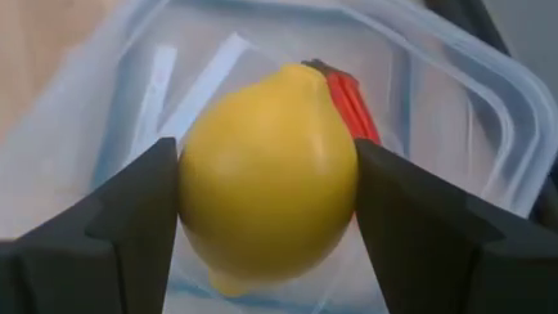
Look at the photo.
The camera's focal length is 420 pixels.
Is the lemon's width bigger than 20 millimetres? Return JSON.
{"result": true}
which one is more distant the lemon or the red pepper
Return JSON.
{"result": "red pepper"}
